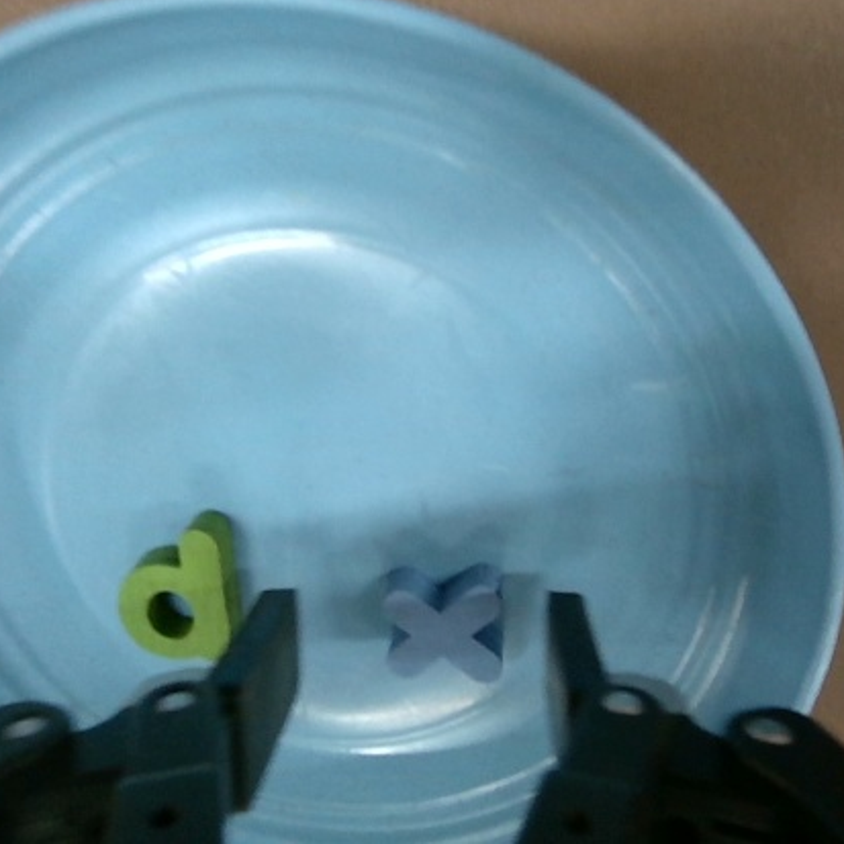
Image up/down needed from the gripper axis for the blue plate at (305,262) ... Up
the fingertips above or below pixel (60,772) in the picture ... Above
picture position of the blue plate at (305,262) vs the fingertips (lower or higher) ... Higher
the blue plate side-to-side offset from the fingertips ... 2.0 cm left
